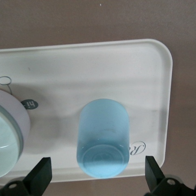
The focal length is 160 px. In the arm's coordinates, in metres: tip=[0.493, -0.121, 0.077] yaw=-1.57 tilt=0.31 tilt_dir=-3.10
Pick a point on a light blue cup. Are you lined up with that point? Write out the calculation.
Light blue cup: pixel (103, 142)
Where the gripper would land: (99, 159)
Offset right in the picture ≈ 0.005 m
Offset up in the picture ≈ 0.020 m
Picture right, in the arm's axes = (cos(yaw), sin(yaw)) = (cos(-1.57), sin(-1.57)) = (0.001, -1.000)
Picture up, in the arm's axes = (-sin(yaw), cos(yaw)) = (1.000, 0.001)
Move = offset right · picture right + offset up · picture up = 0.005 · (0.001, -1.000) + 0.020 · (1.000, 0.001) = (0.020, -0.005) m
Target = tip + move = (0.493, -0.121) + (0.020, -0.005) = (0.513, -0.126) m
Distance to move = √(0.020² + (-0.005)²) = 0.021 m
Lined up (within 0.02 m)? 0.021 ≥ 0.02, so no
